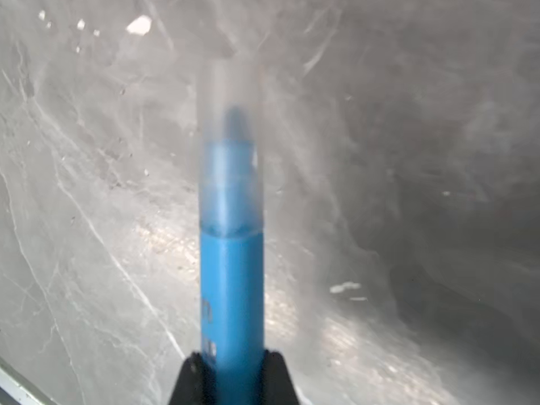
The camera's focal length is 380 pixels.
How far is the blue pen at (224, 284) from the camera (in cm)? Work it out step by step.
Physical size ≈ 1.3 cm
Edge pixels: (201, 285), (263, 284)
Size in the image = √((263 − 201)² + (285 − 284)²) = 62 px
Depth = focal length × physical size / size in the image = 380 × 1.3 / 62 = 8.0 cm
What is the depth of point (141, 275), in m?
0.188
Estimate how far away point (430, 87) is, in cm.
14.7
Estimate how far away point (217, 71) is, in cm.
17.4
